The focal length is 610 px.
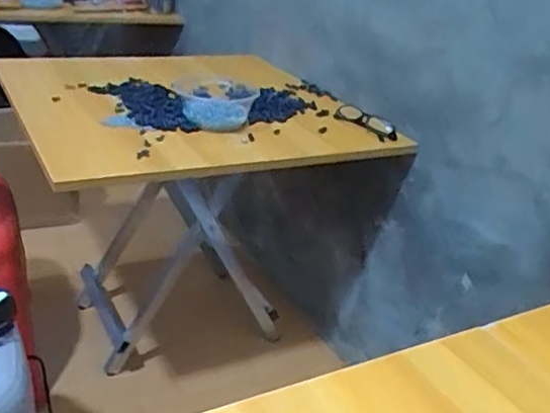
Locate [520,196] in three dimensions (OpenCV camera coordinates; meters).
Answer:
(0.356, -0.014, 0.899)

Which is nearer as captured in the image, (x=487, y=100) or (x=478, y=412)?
(x=478, y=412)

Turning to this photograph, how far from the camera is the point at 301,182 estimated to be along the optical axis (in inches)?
53.99

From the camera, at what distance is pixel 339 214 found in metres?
1.363

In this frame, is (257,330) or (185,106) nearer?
(185,106)

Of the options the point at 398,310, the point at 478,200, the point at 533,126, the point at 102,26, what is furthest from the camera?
the point at 102,26

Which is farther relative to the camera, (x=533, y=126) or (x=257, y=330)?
(x=257, y=330)

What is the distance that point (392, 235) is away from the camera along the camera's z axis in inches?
44.97

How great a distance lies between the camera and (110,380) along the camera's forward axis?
1.147 meters

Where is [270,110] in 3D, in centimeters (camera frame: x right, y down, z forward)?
(-0.8, -17.0, 108.6)

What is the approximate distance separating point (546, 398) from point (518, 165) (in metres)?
0.470

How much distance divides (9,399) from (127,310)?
0.674m

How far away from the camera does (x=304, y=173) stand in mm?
1360

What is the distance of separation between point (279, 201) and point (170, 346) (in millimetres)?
409

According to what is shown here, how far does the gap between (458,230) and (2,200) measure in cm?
76.1

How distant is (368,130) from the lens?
3.543ft

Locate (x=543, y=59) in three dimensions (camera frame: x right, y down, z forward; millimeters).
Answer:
(357, -196, 824)

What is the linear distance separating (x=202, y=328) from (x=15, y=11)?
3.727 ft

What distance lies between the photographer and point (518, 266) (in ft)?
2.961

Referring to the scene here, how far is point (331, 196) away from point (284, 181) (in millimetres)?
111

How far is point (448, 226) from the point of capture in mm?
1013

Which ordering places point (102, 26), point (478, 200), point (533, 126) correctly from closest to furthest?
1. point (533, 126)
2. point (478, 200)
3. point (102, 26)

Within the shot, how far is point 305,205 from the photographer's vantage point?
4.593 feet
